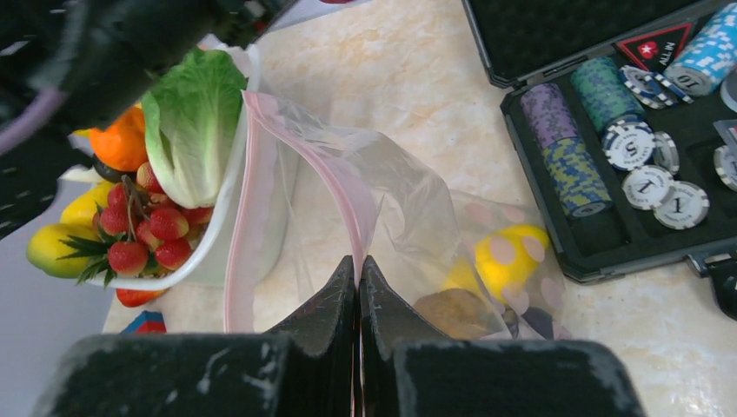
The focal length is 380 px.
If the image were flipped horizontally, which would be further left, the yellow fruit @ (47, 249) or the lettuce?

The lettuce.

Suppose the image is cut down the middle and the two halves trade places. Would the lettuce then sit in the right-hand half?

Yes.

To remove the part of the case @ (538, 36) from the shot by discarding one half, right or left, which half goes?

Right.

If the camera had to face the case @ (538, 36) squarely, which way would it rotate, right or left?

Right.

